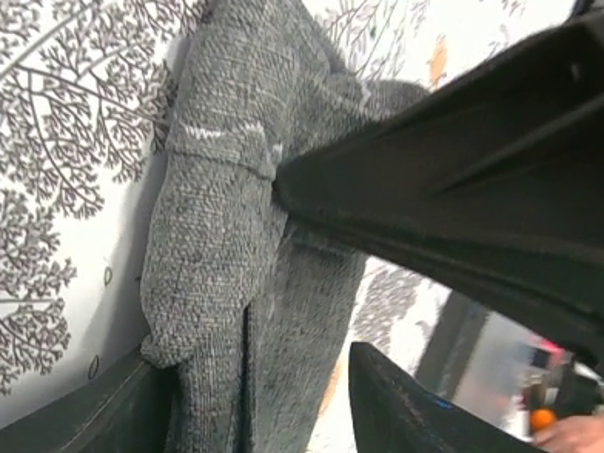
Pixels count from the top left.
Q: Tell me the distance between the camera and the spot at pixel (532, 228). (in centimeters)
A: It's about 13.1 centimetres away.
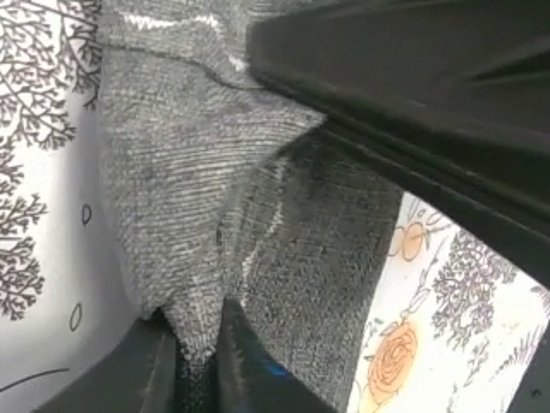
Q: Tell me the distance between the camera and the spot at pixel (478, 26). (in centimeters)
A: It's about 12.2 centimetres away.
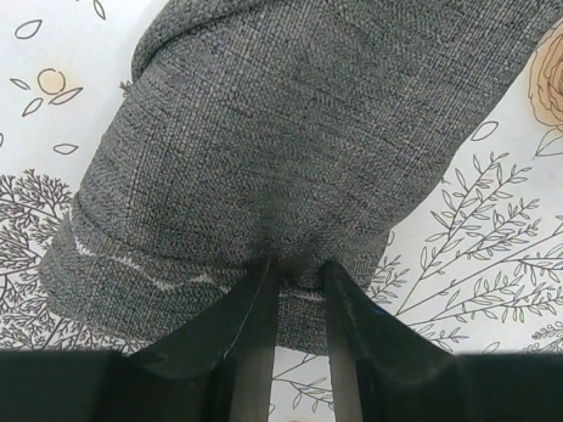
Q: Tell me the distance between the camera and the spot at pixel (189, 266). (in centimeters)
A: It's about 15.6 centimetres away.
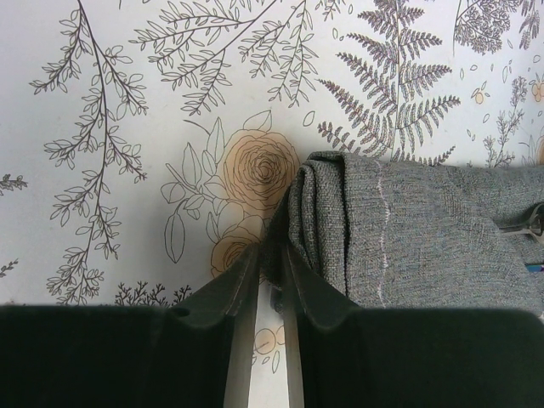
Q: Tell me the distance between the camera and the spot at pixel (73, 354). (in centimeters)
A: It's about 3.1 centimetres away.
